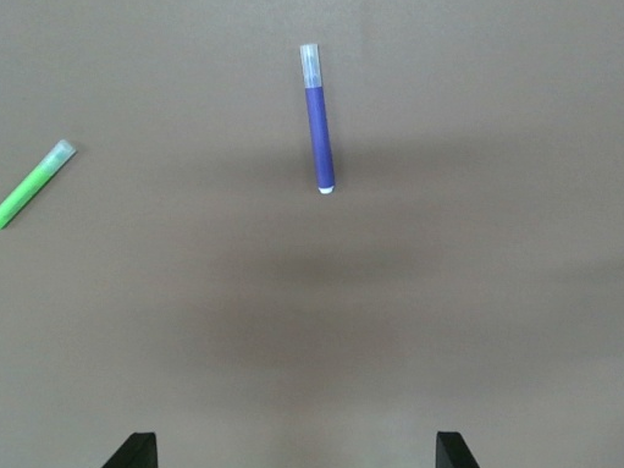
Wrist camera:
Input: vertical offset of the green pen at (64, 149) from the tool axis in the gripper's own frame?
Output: Up: 14.7 centimetres
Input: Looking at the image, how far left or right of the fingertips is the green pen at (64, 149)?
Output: Left: 24.3 centimetres
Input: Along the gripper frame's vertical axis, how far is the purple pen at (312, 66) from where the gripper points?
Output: Up: 21.1 centimetres
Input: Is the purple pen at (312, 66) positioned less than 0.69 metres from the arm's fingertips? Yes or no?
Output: Yes
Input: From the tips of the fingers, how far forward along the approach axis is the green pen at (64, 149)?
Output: Approximately 30.0 centimetres
